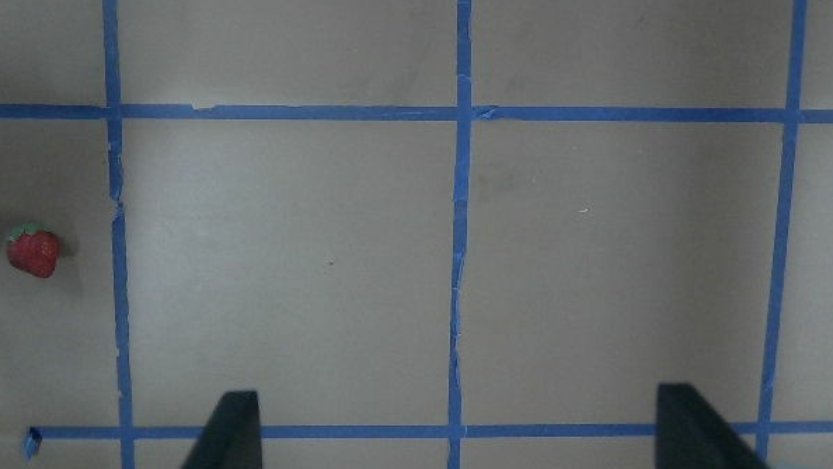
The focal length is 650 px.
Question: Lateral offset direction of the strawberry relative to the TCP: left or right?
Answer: Left.

